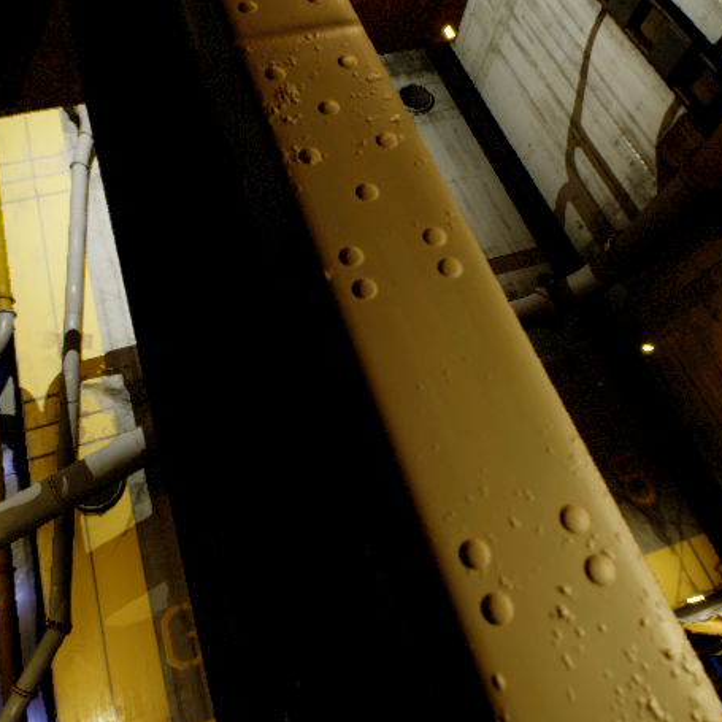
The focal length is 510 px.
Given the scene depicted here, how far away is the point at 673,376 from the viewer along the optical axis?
823 cm

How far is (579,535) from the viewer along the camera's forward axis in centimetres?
63

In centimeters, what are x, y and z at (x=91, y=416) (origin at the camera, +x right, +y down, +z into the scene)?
(-419, 87, 747)

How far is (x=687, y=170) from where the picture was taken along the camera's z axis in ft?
20.5

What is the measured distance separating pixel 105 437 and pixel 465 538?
7.93 metres

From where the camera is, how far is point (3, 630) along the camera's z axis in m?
6.16

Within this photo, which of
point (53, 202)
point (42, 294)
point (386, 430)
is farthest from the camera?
point (53, 202)

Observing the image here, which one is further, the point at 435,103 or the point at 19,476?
the point at 435,103

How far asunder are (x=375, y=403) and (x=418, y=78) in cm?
1269

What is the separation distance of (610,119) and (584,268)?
7.38ft

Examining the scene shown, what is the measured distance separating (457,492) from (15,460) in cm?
878

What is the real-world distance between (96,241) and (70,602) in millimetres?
5970

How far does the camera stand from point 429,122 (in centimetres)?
1109

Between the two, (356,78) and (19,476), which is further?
(19,476)

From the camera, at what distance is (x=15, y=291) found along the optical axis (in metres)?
8.16

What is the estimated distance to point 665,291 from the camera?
7.98 meters

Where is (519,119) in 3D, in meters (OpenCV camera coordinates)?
(2.91, -4.48, 9.99)

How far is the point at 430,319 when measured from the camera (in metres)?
0.73

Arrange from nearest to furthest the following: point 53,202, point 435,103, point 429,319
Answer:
point 429,319 → point 53,202 → point 435,103

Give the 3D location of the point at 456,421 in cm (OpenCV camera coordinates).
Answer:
(12, 8, 67)

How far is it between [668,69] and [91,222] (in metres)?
9.03

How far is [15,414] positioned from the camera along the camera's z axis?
7.74 m

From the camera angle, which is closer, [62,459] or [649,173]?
[62,459]
